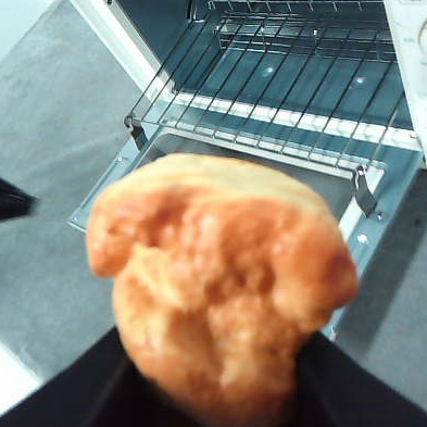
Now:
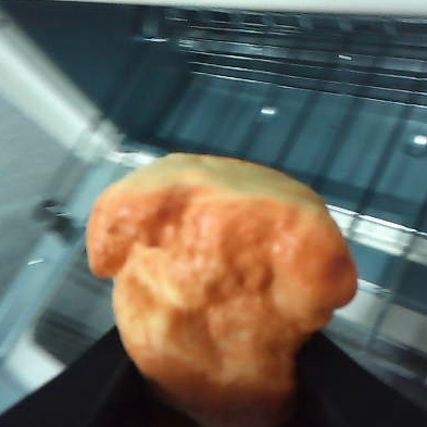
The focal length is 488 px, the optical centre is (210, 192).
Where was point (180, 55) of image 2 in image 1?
[214, 35]
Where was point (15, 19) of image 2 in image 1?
[118, 1]
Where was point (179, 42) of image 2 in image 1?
[213, 26]
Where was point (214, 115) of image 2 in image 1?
[236, 73]
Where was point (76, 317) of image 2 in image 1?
hidden
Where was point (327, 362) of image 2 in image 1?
on the gripper
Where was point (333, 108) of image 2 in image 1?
[313, 65]
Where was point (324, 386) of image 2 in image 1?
on the gripper
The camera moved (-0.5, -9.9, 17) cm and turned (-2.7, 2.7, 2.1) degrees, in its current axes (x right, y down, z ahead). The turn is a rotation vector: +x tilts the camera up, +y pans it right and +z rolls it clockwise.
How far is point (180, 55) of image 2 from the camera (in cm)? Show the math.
Match in image 1: (214, 35)
Lens distortion: small
Without the rotation = (214, 35) rotated by (2.7, -2.7, -2.1) degrees = (185, 9)
Shift in y = 9 - 55 = -46 px
Pixels from centre = 9 - 192 = -183 px
Depth = (focal length * move down - pixels from centre * move ahead) / shift = (488 * (-9.9) - (-183) * 17) / (-46) = (-4831.2 - (-3111)) / (-46) = -1720.2 / (-46) = 37.4 cm
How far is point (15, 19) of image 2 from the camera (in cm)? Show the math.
Match in image 1: (118, 1)
Lens distortion: small
Without the rotation = (118, 1) rotated by (2.7, -2.7, -2.1) degrees = (84, -24)
Shift in x = 84 - 15 = 69 px
Pixels from centre = 84 - 210 = -126 px
Depth = (focal length * move right - pixels from centre * move ahead) / shift = (488 * (-0.5) - (-126) * 17) / 69 = (-244 - (-2142)) / 69 = 1898 / 69 = 27.5 cm
